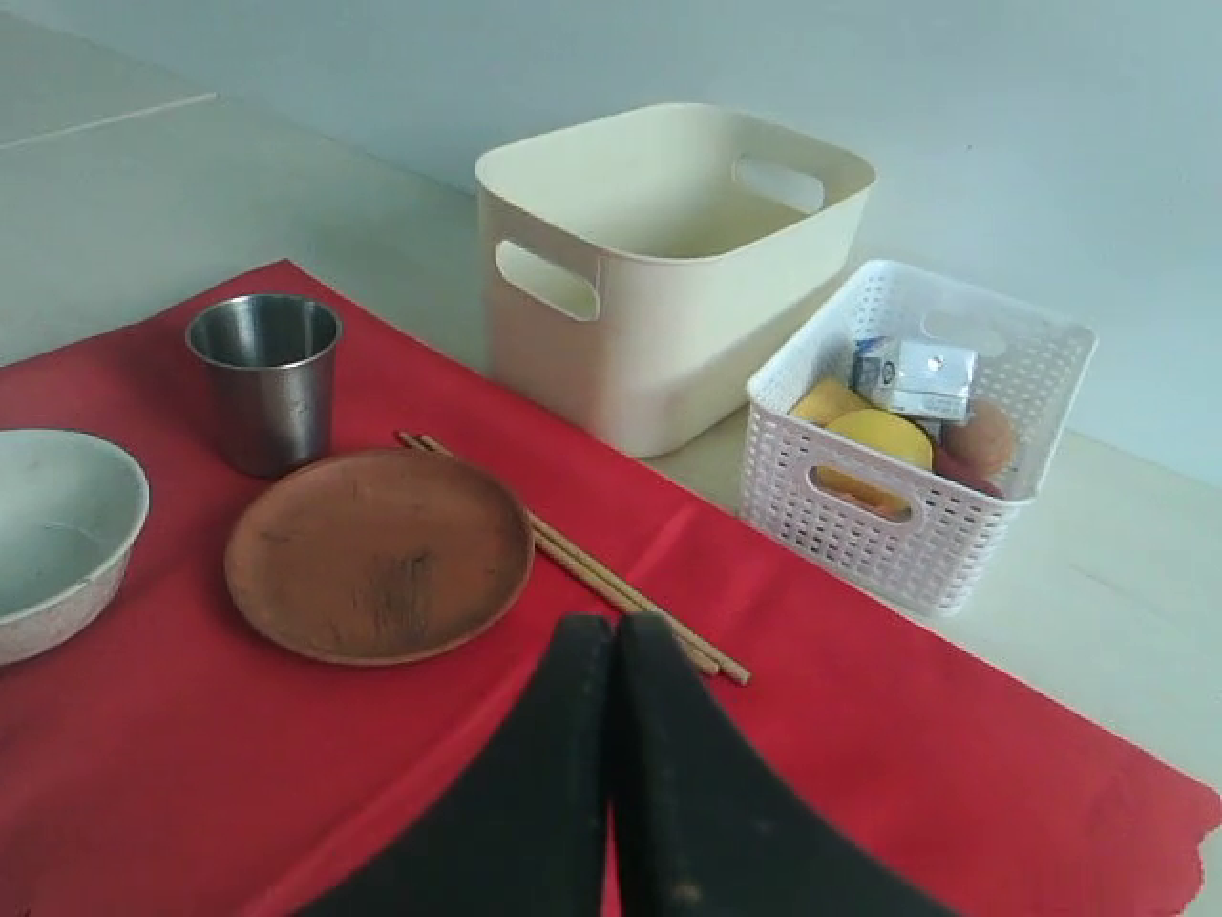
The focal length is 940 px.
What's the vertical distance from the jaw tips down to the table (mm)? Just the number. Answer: 261
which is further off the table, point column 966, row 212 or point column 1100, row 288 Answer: point column 966, row 212
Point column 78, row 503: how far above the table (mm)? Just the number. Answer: 28
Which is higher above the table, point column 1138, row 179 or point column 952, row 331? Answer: point column 1138, row 179
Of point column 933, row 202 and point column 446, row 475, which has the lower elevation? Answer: point column 446, row 475
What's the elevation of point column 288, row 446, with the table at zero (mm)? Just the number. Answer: 26
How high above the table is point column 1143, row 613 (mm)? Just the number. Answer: 0
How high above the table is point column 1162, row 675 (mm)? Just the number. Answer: 0
